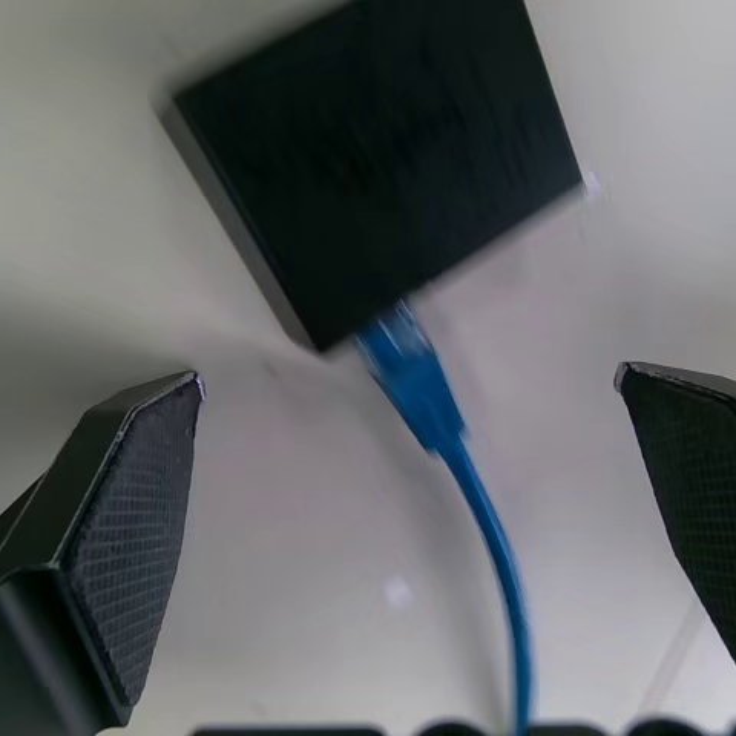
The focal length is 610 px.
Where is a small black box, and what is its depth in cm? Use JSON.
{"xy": [374, 155], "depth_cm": 8.7}
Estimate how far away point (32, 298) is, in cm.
9.1
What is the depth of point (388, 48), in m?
0.08
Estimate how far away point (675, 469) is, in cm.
8.6
